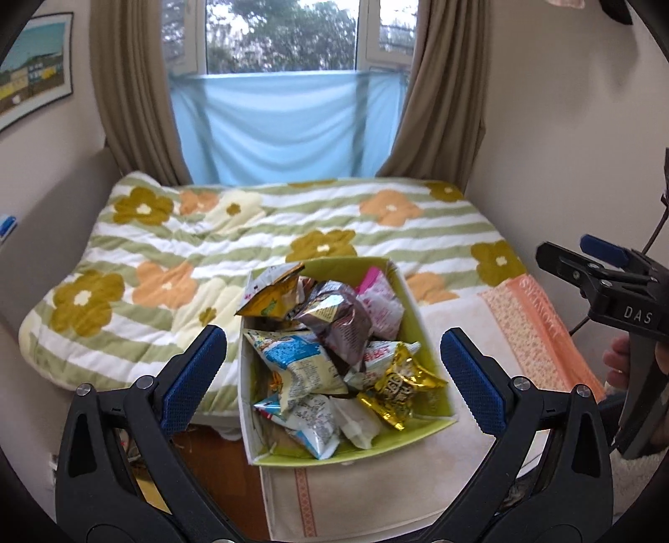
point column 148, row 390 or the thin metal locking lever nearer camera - not found
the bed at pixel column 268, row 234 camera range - 98.9 centimeters
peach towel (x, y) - column 481, row 334
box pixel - column 412, row 330
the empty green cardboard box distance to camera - not in the image
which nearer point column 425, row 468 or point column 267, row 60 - point column 425, row 468
